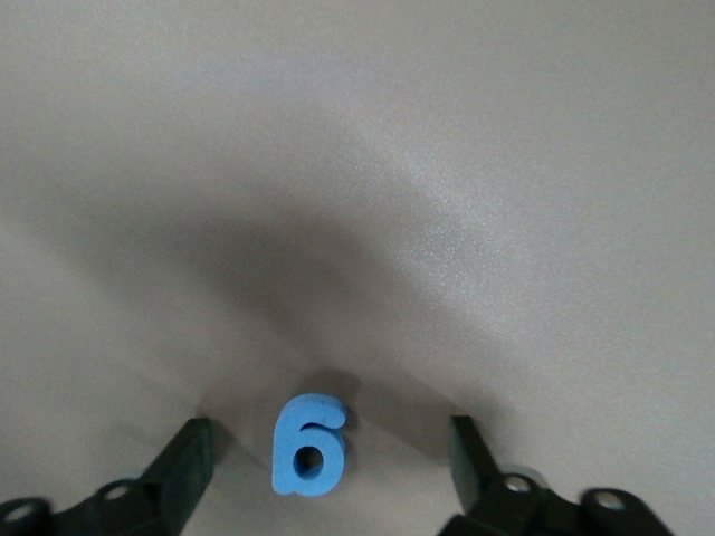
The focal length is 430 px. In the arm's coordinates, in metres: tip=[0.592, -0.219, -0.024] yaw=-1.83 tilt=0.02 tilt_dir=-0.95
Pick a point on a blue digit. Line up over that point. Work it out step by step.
Blue digit: pixel (311, 419)
Spot straight below the gripper: (331, 427)
Error right in the image ~ -0.005 m
Error up in the image ~ 0.014 m
Image right, in the arm's axes = (cos(yaw), sin(yaw)) = (cos(-1.83), sin(-1.83)) = (-0.256, -0.967)
Image up, in the arm's axes = (-sin(yaw), cos(yaw)) = (0.967, -0.256)
Move = error right * image right + error up * image up = -0.005 * (-0.256, -0.967) + 0.014 * (0.967, -0.256) = (0.015, 0.001) m
New position = tip + move = (0.592, -0.219) + (0.015, 0.001) = (0.607, -0.218) m
Distance to move = sqrt(0.015**2 + 0.001**2) = 0.015 m
Lined up to begin with (within 0.02 m)? 0.015 < 0.02, so yes
